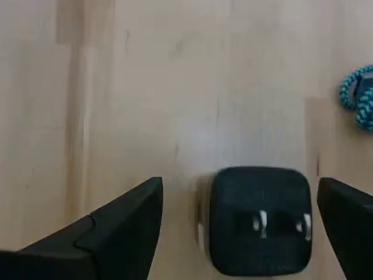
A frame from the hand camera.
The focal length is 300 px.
Prompt: So how far away from us is the point at <282, 263> in this picture? Reply in plain English.
Response: 80 mm, roughly.

Prompt: hey which is further back, the point at <261, 48> or the small black plug cube at <256, 220>
Reply in plain English.
Response: The point at <261, 48>, by depth.

Prompt: how far away is the point at <217, 219> from the camera in this shot
Reply in plain English.
Response: I'd estimate 83 mm.

Prompt: Can you measure the small black plug cube at <256, 220> to the point at <53, 122>? Reply in plain English.
Response: Approximately 84 mm.

